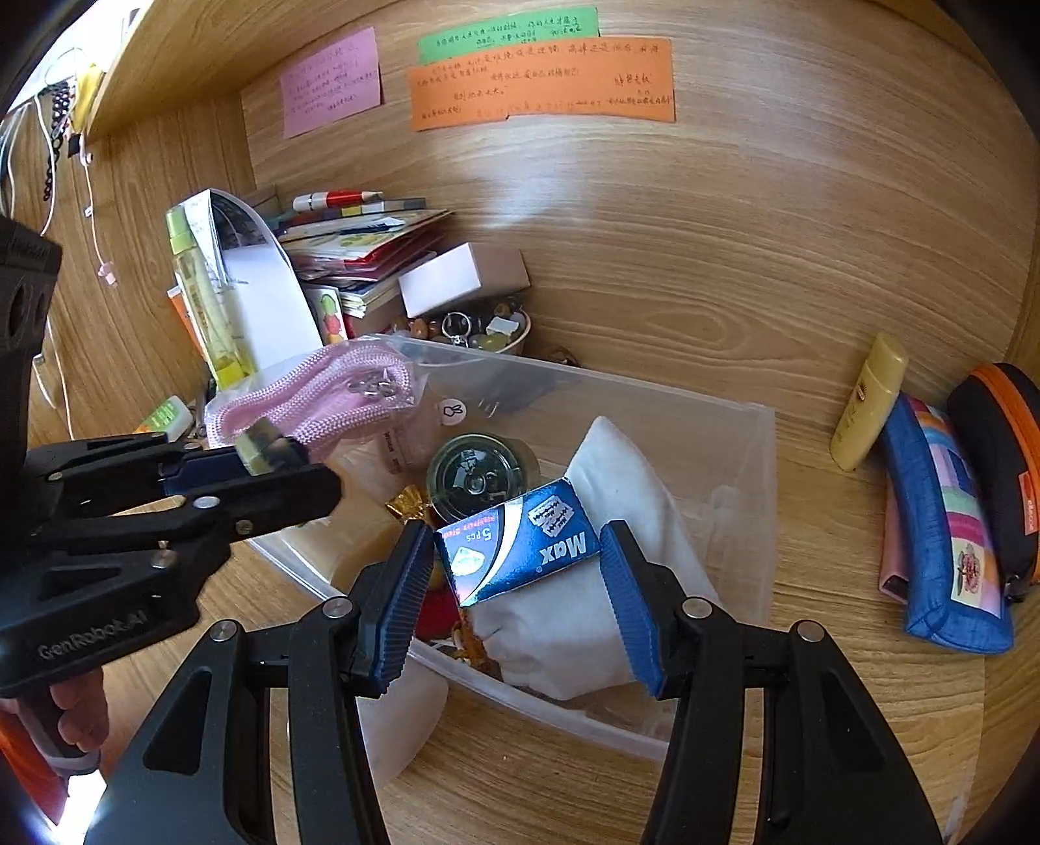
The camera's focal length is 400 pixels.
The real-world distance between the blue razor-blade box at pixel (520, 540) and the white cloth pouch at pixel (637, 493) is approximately 3.7 cm.
